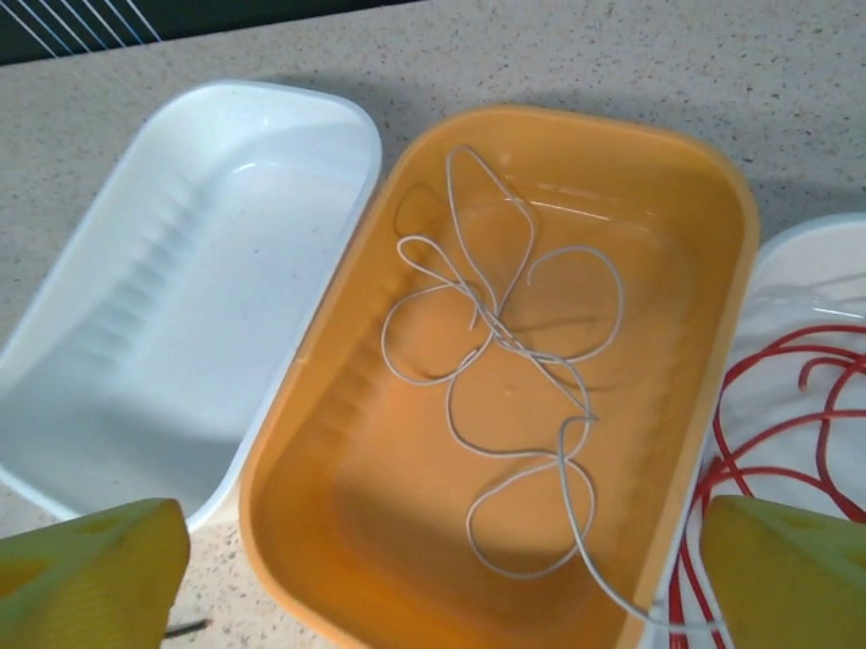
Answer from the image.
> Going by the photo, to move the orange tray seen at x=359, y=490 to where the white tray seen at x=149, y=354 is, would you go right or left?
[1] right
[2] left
[2] left
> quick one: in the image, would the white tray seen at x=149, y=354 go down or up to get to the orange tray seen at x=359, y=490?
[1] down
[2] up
[1] down
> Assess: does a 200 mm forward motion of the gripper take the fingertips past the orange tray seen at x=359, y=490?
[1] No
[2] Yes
[2] Yes
